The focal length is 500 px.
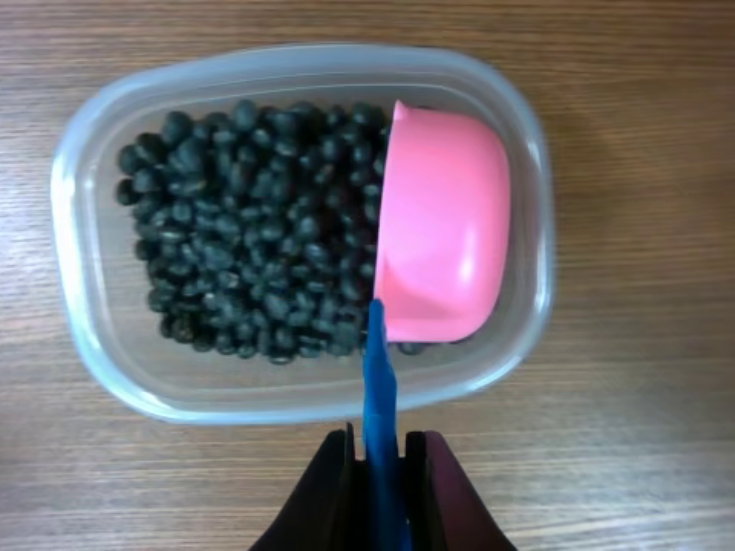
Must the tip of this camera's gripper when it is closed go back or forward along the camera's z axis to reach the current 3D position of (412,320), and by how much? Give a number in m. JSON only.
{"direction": "forward", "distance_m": 0.059}

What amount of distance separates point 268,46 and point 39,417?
205mm

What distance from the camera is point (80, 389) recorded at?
0.787 ft

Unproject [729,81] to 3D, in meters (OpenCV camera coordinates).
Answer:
(0.175, -0.094, 0.231)

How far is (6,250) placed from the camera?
232 mm

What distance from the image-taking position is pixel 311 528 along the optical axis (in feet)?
0.200

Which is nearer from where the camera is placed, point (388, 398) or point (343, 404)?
point (388, 398)

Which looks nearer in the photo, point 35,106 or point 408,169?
point 408,169

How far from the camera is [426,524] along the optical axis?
7.0 cm

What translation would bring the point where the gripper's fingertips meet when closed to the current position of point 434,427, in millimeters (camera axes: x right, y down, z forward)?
(29, 41, 151)

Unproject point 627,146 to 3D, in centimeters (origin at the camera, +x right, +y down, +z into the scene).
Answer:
(12.5, -6.2, 23.3)

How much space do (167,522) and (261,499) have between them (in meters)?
0.047

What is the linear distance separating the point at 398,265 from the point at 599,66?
0.527 ft

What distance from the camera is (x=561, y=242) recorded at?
237mm

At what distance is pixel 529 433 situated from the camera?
0.811 ft

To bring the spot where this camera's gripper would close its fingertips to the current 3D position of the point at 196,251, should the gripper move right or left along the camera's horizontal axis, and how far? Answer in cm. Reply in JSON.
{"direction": "left", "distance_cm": 6.4}

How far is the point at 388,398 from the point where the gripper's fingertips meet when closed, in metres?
0.013

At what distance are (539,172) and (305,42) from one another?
128 mm

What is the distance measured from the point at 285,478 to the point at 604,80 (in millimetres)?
247

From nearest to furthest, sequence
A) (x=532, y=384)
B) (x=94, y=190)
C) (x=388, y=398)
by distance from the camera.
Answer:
(x=388, y=398) → (x=94, y=190) → (x=532, y=384)

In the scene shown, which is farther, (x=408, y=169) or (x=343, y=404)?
(x=343, y=404)

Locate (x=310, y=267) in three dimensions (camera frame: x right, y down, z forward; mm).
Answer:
(-21, -3, 186)

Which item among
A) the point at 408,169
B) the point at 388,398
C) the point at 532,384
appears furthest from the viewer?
the point at 532,384

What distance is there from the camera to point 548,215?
0.162 metres

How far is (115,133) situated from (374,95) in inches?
3.34

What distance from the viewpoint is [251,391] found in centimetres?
17.7

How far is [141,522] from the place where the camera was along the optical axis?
9.75 inches
